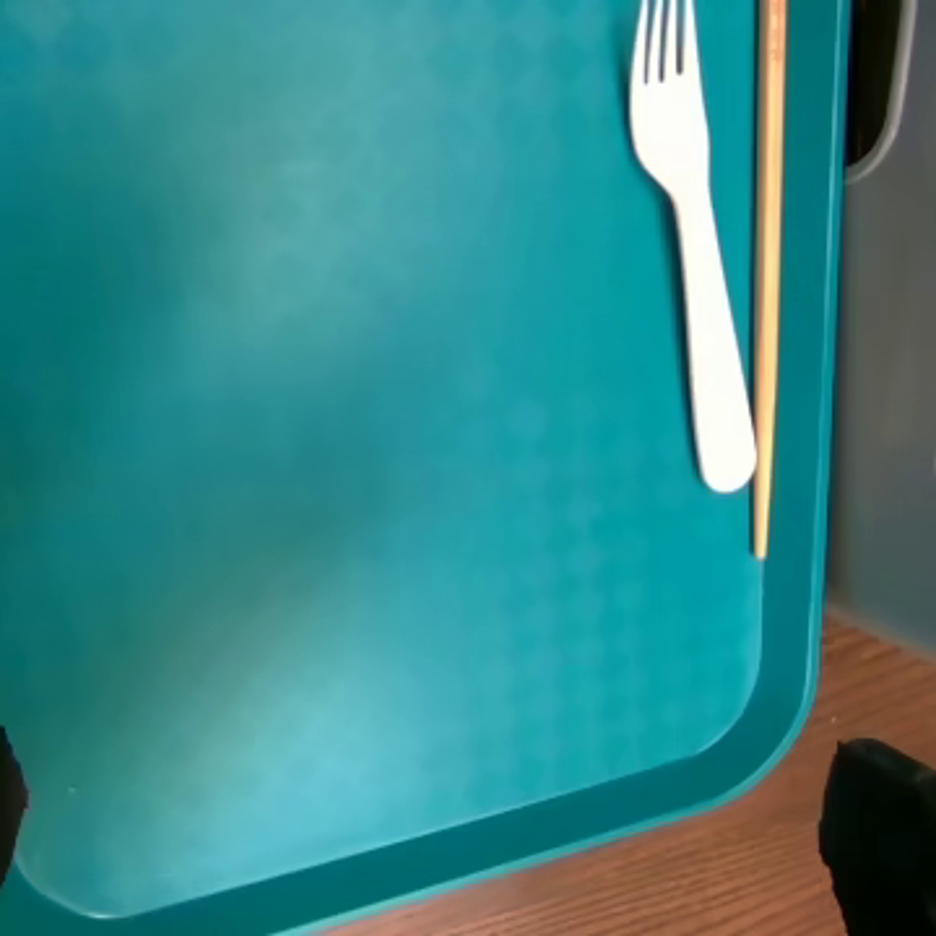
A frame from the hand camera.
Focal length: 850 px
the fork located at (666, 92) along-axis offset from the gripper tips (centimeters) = 21
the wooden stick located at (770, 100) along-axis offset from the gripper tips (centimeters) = 22
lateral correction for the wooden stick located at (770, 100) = right
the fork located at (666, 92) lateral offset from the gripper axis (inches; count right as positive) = 3
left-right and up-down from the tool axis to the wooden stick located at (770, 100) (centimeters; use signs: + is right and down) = 11, -6
